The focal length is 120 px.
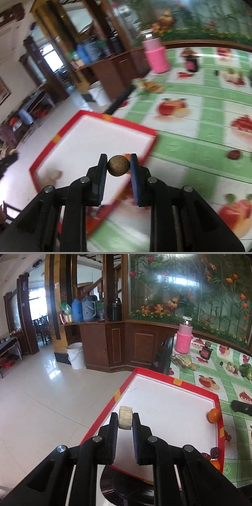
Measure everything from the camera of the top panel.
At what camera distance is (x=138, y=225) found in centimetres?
13.2

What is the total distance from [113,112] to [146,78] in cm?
20.7

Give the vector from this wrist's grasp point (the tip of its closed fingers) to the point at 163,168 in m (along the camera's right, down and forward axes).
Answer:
(0.072, 0.033, 0.059)

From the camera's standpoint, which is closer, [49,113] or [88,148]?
[88,148]

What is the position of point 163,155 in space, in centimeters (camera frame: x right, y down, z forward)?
(6.8, 5.3, 20.5)

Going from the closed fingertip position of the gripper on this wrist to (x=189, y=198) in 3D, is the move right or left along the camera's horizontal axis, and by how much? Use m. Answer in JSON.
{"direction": "right", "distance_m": 0.049}

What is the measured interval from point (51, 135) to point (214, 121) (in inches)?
96.77

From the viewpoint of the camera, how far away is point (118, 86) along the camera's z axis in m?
1.57

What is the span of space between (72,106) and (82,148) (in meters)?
2.62

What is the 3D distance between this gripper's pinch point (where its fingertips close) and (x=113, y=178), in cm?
9.3

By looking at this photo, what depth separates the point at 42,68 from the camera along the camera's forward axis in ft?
8.31

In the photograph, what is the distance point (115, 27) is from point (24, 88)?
436.8cm

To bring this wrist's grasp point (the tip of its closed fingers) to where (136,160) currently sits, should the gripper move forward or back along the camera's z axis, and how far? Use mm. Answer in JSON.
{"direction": "back", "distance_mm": 21}

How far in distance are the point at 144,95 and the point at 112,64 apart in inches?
45.89

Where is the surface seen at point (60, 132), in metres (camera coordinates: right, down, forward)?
(-0.195, 0.020, 0.318)

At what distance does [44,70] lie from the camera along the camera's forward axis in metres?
2.57

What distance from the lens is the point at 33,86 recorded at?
347.0 cm

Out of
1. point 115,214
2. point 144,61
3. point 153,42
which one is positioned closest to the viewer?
point 115,214

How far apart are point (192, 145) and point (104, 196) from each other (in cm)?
18.1

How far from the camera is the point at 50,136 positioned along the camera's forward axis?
6.680 feet

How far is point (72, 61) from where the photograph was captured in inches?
63.38

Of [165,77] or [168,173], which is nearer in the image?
[168,173]

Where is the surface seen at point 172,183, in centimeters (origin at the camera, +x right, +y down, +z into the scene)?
(7.4, 9.0, 16.2)

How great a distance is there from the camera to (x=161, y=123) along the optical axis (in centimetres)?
25.9

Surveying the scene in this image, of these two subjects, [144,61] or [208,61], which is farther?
[144,61]

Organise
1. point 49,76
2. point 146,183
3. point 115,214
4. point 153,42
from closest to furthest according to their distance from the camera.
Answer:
point 146,183
point 115,214
point 153,42
point 49,76

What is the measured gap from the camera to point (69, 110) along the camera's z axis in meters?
2.50
